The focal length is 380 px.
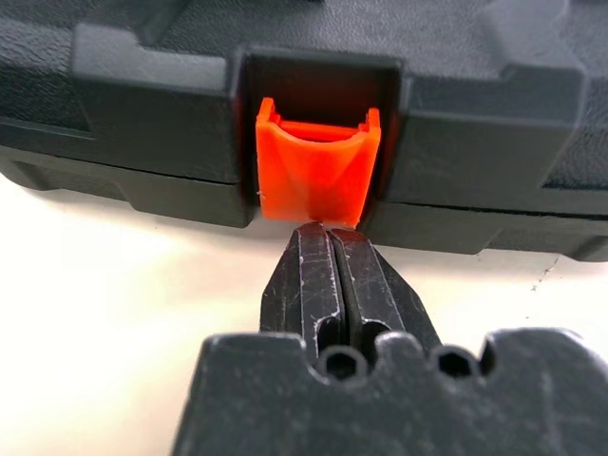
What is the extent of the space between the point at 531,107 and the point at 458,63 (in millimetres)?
16

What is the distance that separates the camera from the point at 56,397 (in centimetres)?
9.4

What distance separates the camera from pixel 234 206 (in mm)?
105

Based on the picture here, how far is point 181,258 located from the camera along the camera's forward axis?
0.379ft

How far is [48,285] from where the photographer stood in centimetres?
11.1

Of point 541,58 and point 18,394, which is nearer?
point 541,58

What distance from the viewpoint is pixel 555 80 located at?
2.78 inches

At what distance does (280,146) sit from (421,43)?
0.037 m

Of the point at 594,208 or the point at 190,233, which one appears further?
the point at 190,233

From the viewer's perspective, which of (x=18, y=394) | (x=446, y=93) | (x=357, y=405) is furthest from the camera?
(x=18, y=394)

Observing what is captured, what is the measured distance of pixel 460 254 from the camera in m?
0.114

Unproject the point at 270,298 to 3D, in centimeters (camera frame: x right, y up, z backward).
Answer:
(-0.5, -1.3, -6.7)

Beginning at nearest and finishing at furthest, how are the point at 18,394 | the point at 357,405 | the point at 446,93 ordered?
1. the point at 357,405
2. the point at 446,93
3. the point at 18,394

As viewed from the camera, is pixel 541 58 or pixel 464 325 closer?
pixel 541 58

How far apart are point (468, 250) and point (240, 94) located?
0.078 metres

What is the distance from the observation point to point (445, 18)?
0.084m

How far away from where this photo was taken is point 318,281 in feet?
0.222

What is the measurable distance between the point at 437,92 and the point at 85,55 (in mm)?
69

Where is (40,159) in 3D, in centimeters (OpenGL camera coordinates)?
(-7.0, 1.8, -10.1)

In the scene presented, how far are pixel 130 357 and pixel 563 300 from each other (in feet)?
0.414

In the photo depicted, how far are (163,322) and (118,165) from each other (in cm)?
4.5

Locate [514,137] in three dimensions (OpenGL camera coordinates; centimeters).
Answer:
(4.2, 1.7, -7.2)

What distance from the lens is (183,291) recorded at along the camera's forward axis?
110mm
